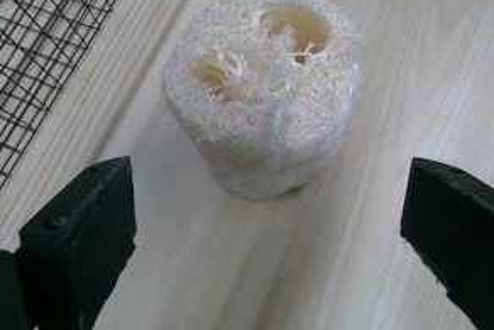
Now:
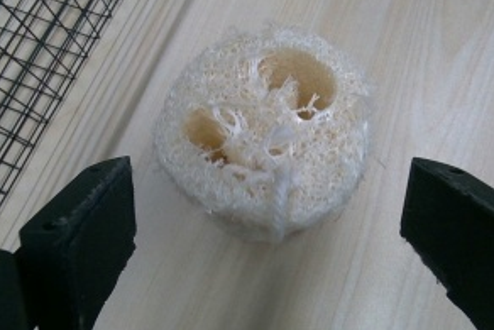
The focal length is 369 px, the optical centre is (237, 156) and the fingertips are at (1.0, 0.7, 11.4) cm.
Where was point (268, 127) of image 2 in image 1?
[267, 68]
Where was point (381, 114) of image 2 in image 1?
[378, 85]
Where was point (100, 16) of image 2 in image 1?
[101, 10]
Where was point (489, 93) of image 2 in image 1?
[482, 67]
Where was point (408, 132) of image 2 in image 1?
[403, 103]
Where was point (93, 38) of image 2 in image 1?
[95, 28]
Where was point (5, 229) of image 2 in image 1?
[5, 211]
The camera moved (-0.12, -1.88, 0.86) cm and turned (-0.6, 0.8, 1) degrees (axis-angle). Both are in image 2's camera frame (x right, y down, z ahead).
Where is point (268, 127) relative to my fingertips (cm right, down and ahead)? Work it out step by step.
Same point in image 1: (267, 68)
Lens distortion: small
Without the rotation = (267, 68) rotated by (0.6, -0.8, -1) degrees = (260, 64)
Disparity in y = 64 - 127 = -63 px
Pixels from centre = 64 - 156 = -92 px
Depth = (focal length × move down - pixels from centre × move ahead) / disparity = (369 × (-1.88) - (-92) × 0.86) / (-63) = (-693.72 - (-79.12)) / (-63) = -614.6 / (-63) = 9.8 cm
Right of the camera = (x - centre x) × depth / focal length = (268 - 237) × 9.8 / 369 = 0.8 cm
Down from the camera = (y - centre y) × depth / focal length = (127 - 156) × 9.8 / 369 = -0.8 cm
Offset = (right, down, depth) - fingertips = (0.8, -0.8, 9.8) - (1.0, 0.7, 11.4) = (-0.2, -1.5, -1.6) cm
Would closing now pinch that exact spot? no
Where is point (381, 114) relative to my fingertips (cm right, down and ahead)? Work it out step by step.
Same point in image 1: (378, 85)
Lens distortion: small
Without the rotation = (378, 85) rotated by (0.6, -0.8, -1) degrees = (371, 79)
Disparity in y = 79 - 114 = -35 px
Pixels from centre = 79 - 156 = -77 px
Depth = (focal length × move down - pixels from centre × move ahead) / disparity = (369 × (-1.88) - (-77) × 0.86) / (-35) = (-693.72 - (-66.22)) / (-35) = -627.5 / (-35) = 17.9 cm
Right of the camera = (x - centre x) × depth / focal length = (381 - 237) × 17.9 / 369 = 7.0 cm
Down from the camera = (y - centre y) × depth / focal length = (114 - 156) × 17.9 / 369 = -2.0 cm
Offset = (right, down, depth) - fingertips = (7.0, -2.0, 17.9) - (1.0, 0.7, 11.4) = (6.0, -2.7, 6.5) cm
Would closing now pinch that exact spot? no
